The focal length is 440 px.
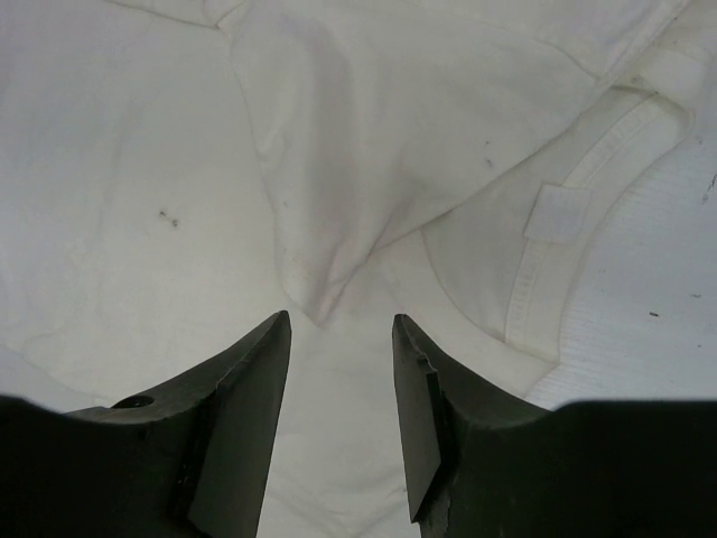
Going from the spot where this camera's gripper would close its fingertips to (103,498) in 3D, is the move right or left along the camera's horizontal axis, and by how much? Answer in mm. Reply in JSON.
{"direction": "left", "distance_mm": 21}

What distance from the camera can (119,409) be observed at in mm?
70

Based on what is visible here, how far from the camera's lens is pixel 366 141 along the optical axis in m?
0.25

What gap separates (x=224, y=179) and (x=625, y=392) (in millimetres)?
270

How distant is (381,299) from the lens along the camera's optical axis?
26.9 centimetres

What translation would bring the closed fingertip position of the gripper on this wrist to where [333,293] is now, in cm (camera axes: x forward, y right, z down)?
(12.7, -1.0, -0.6)

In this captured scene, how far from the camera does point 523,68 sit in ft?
0.75

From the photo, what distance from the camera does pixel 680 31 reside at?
209 millimetres

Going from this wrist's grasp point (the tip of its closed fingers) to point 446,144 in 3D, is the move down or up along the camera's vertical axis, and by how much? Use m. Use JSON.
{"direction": "up", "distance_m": 0.090}

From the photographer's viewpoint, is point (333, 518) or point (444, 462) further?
point (333, 518)

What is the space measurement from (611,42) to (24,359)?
0.46m

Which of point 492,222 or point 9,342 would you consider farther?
point 9,342

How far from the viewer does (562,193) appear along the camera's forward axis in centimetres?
23.3

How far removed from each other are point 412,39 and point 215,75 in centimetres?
12.3

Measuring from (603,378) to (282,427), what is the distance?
8.03 inches

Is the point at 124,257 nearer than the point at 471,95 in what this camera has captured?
No

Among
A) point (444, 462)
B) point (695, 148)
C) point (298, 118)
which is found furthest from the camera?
point (298, 118)

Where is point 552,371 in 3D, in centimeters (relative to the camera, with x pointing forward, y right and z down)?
(25.1, 11.2, 5.5)

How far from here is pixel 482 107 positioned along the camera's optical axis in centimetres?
23.6

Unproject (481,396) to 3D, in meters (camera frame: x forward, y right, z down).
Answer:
(0.082, 0.023, 0.023)

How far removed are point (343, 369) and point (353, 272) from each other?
64 mm

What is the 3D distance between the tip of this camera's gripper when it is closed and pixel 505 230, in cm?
13.6

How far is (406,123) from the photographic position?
0.810 feet

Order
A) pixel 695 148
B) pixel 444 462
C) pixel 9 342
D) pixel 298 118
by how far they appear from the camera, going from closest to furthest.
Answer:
pixel 444 462 → pixel 695 148 → pixel 298 118 → pixel 9 342

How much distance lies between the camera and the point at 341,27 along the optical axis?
0.25 meters

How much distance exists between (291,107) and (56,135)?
0.18 meters

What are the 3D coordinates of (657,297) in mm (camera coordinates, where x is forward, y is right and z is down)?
(231, 159, 12)
